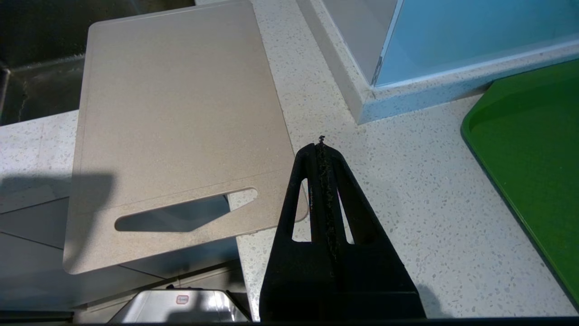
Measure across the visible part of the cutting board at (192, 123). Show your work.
Actual span ~ 26.4 cm
Edges: (74, 151), (280, 104)
Apparent span = sqrt((280 - 74)**2 + (151 - 104)**2) = 211 px
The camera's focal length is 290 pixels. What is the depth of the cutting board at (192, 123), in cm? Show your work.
Distance from the camera = focal length * actual span / apparent span = 290 * 26.4 / 211 = 36.3 cm
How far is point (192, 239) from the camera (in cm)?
29.4
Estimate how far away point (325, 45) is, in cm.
40.3
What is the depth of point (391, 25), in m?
0.266
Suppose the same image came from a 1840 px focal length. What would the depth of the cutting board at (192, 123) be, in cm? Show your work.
Distance from the camera = focal length * actual span / apparent span = 1840 * 26.4 / 211 = 230.2 cm
